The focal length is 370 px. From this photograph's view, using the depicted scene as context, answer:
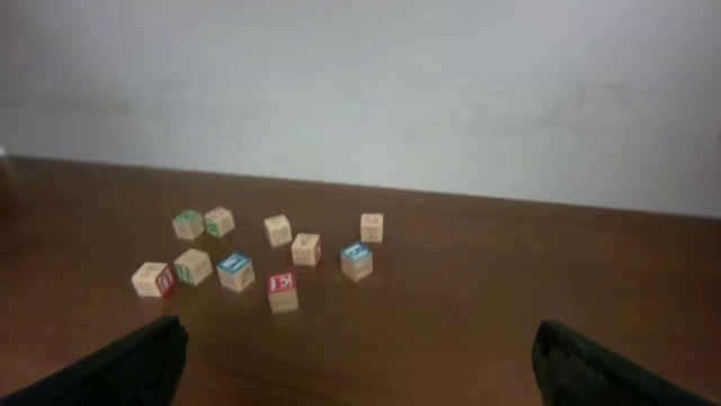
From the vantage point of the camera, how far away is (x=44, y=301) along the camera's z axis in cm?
44.0

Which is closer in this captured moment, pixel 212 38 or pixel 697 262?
pixel 697 262

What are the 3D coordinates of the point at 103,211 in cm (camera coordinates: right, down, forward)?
(-43.7, 1.7, 62.4)

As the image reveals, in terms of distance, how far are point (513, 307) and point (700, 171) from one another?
0.377 m

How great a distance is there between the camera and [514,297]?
424mm

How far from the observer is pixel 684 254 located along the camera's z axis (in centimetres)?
48.0

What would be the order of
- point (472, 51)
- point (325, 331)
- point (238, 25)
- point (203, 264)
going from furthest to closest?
point (238, 25), point (472, 51), point (203, 264), point (325, 331)

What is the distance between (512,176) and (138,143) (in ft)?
2.397

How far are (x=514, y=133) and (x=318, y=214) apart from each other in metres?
0.331

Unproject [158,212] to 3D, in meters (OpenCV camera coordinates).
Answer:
(-0.336, 0.018, 0.614)

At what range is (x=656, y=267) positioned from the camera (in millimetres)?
458

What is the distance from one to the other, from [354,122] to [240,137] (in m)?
0.226

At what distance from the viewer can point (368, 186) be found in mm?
669

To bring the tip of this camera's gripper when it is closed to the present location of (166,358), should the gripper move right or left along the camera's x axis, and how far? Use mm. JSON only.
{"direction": "left", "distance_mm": 45}

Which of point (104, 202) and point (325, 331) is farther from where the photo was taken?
point (104, 202)

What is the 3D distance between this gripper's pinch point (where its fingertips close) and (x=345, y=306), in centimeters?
33.8

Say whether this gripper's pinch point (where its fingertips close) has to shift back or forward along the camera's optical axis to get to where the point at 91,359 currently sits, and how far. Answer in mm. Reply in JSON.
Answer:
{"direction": "back", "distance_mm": 27}

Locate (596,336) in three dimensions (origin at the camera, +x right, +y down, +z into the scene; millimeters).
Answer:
(246, 139, 372)

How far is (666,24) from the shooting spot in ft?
1.474

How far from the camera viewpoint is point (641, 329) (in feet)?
1.244

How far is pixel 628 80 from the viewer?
1.604ft

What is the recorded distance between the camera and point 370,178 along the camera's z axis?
0.664 meters

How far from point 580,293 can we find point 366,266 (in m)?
0.254

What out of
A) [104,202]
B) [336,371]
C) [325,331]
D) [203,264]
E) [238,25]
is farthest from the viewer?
[104,202]

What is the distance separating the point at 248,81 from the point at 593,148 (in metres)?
0.561

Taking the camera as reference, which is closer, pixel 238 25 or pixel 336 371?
pixel 336 371

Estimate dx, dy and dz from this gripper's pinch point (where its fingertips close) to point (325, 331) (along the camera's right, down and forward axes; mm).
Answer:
(-34, 104, 296)
